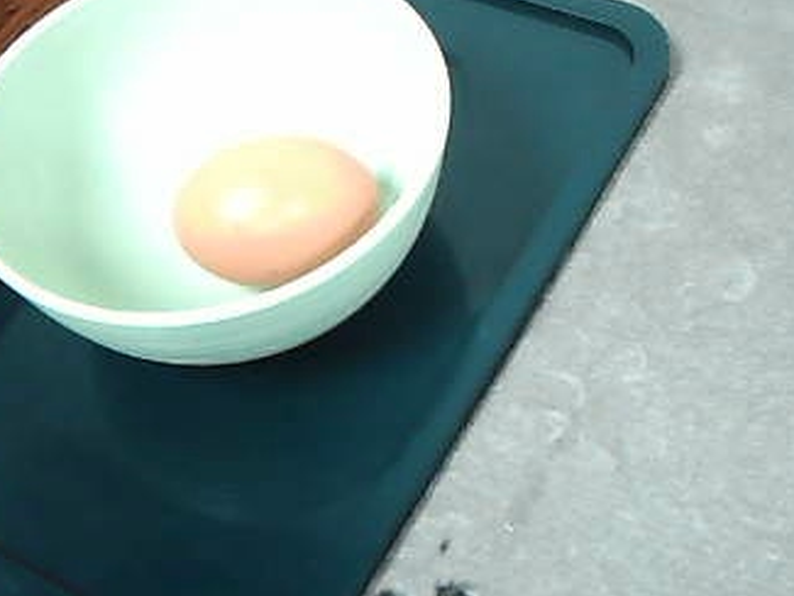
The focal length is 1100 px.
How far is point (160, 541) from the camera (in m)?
0.297
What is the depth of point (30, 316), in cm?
34.2
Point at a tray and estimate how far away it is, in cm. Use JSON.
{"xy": [186, 523], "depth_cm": 29.9}
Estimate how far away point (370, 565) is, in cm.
28.4
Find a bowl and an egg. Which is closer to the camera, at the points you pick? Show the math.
Bowl: at (203, 52), depth: about 33.9 cm
Egg: at (274, 206), depth: about 30.0 cm
Depths: 30.0 < 33.9
Answer: egg
